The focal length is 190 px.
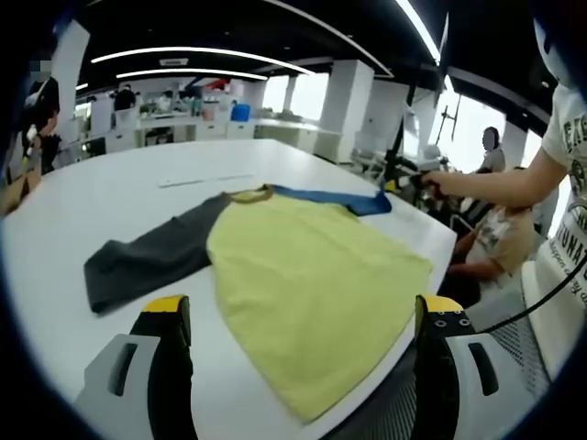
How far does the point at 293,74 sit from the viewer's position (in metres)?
5.190

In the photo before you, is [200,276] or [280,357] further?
[200,276]

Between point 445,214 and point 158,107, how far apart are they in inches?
255.92

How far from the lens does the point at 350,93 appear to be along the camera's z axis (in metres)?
3.587

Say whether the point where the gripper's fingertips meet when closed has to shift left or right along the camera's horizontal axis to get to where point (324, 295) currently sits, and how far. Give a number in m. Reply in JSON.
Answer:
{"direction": "right", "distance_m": 0.033}

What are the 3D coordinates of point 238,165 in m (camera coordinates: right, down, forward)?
(-0.219, -0.176, 0.643)

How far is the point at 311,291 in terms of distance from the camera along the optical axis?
247 millimetres

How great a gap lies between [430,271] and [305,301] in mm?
272

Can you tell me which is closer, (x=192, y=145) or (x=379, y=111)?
(x=192, y=145)

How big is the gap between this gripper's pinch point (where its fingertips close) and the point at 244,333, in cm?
10.8

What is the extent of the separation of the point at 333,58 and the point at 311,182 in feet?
16.253

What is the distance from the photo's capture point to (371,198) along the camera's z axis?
0.602 meters

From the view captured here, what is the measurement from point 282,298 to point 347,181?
0.566 metres

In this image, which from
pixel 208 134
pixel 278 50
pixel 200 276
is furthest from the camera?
pixel 278 50

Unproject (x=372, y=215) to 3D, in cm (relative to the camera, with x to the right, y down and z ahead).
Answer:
(18.9, 0.0, 49.3)

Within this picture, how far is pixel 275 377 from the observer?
0.138 meters

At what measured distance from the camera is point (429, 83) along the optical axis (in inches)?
121.93

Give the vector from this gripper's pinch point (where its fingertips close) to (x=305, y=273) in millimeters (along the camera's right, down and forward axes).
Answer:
(9, 34, 150)

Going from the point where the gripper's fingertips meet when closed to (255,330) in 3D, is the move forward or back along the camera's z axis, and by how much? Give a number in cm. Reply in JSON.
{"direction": "forward", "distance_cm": 5.7}

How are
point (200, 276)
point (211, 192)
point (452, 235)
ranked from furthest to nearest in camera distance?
point (452, 235) → point (211, 192) → point (200, 276)

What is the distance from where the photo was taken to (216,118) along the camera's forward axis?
6.853 feet

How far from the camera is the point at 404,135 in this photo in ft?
2.339

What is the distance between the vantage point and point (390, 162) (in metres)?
0.867

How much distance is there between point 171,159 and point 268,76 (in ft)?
22.968

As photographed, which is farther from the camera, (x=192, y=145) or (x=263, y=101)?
(x=263, y=101)

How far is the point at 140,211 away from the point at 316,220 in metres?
0.386

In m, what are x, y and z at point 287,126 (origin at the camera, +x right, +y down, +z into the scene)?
(-0.218, -1.402, 2.813)
